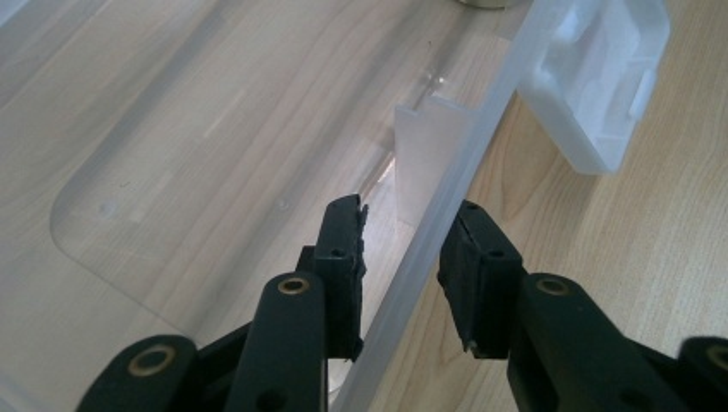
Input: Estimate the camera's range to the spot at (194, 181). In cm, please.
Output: Approximately 19.1 cm.
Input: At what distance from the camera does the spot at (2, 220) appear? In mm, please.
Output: Approximately 190 mm.
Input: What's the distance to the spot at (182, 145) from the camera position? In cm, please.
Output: Approximately 19.8 cm.
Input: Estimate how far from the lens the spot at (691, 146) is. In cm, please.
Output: Approximately 17.9 cm.
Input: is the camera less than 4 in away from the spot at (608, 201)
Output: No.
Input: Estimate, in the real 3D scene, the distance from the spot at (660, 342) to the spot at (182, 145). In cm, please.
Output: Approximately 24.1 cm.
